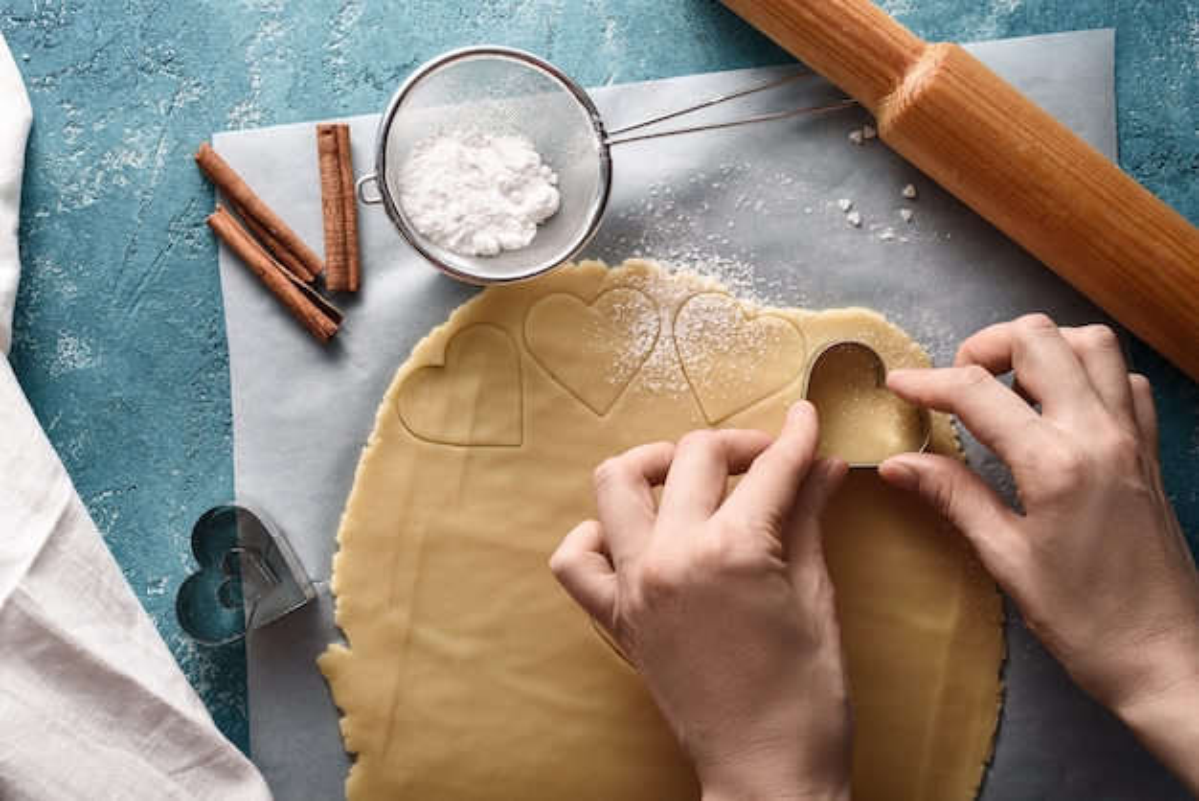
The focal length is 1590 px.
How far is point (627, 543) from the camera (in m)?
0.742
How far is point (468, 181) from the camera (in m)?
0.794
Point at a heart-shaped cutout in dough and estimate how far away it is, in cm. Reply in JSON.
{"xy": [592, 342], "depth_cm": 81.5}
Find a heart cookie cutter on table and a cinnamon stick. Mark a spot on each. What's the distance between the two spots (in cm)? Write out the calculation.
Heart cookie cutter on table: at (238, 575), depth ≈ 81.5 cm
Cinnamon stick: at (338, 205), depth ≈ 81.6 cm
Offset in the image plane ≈ 19.6 cm
Depth offset = 81.6 − 81.5 = 0.1 cm
Distance = √(offset in the image plane² + depth offset²) = √(19.6² + 0.1²) = 19.6 cm
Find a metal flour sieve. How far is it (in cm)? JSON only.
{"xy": [535, 119], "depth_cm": 81.3}
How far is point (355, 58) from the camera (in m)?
0.834
